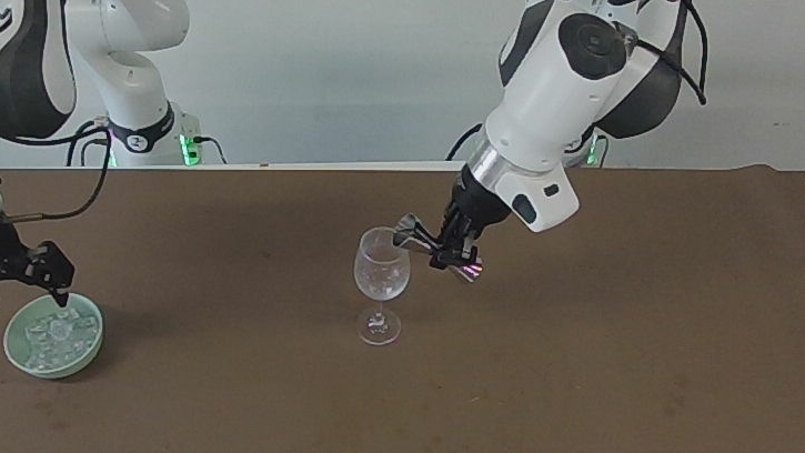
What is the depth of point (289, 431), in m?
0.95
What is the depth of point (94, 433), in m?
0.94
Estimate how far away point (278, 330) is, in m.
1.04
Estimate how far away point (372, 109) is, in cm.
191.2
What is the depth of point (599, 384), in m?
0.99
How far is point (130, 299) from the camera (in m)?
1.07
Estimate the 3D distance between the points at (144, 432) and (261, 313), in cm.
24.8
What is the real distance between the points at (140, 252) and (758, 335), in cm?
99.1
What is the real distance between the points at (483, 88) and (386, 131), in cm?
29.5
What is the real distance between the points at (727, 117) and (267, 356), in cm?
168.1
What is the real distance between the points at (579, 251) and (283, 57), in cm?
100.2
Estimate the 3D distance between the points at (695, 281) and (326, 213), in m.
0.62
